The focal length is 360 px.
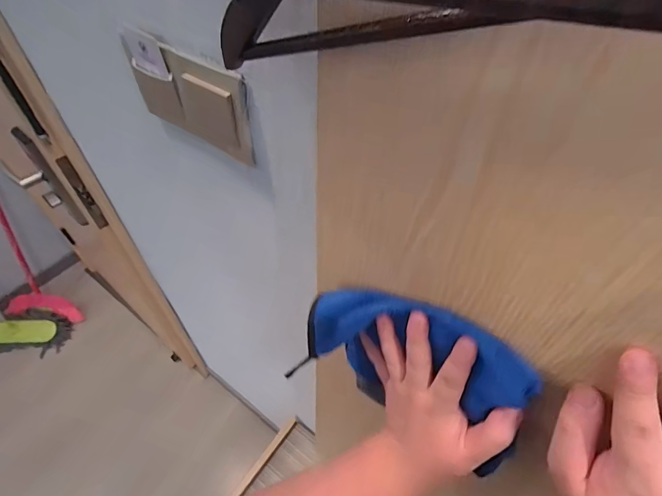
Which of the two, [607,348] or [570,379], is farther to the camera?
[570,379]

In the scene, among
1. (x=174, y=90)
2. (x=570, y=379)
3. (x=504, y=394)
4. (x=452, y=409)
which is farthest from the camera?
(x=174, y=90)

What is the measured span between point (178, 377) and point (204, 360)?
5.25 inches

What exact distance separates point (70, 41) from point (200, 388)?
4.238 feet

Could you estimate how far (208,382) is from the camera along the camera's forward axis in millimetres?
1515

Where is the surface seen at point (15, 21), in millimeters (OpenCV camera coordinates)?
(-479, -345, 548)

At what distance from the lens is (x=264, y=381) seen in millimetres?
1722

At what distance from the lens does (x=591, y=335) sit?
0.712 ft

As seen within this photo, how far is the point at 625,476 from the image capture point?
0.211 meters

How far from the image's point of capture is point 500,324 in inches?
10.20

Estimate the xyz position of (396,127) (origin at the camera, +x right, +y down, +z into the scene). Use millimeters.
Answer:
(39, -72, 215)

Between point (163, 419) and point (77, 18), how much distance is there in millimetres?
1379

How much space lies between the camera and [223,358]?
159.5 centimetres

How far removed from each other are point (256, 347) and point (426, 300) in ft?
4.926

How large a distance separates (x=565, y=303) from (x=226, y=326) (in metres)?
1.511

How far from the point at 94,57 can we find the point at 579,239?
0.889 meters

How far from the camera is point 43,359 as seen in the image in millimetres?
1640

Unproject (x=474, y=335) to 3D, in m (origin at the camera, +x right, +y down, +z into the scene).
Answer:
(0.107, 0.066, 0.269)

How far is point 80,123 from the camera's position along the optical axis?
2.322 ft

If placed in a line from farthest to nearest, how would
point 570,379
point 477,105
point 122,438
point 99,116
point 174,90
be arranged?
point 122,438
point 99,116
point 174,90
point 570,379
point 477,105

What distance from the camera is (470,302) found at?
0.266m

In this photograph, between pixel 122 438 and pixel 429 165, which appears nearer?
pixel 429 165

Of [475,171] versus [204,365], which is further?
[204,365]
